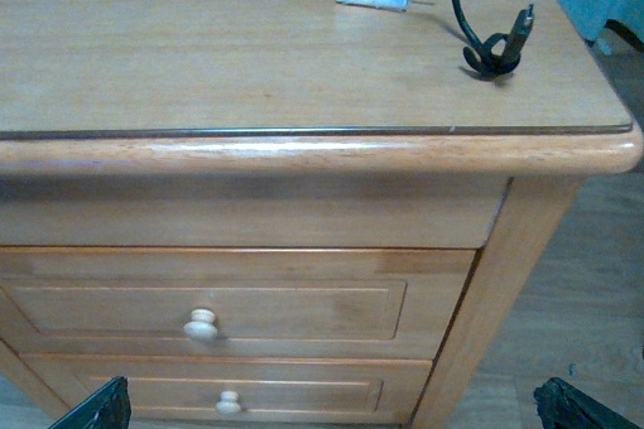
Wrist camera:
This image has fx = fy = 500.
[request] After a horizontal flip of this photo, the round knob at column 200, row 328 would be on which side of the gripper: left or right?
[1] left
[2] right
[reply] [2] right
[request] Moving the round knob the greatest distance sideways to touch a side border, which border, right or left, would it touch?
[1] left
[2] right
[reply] [2] right
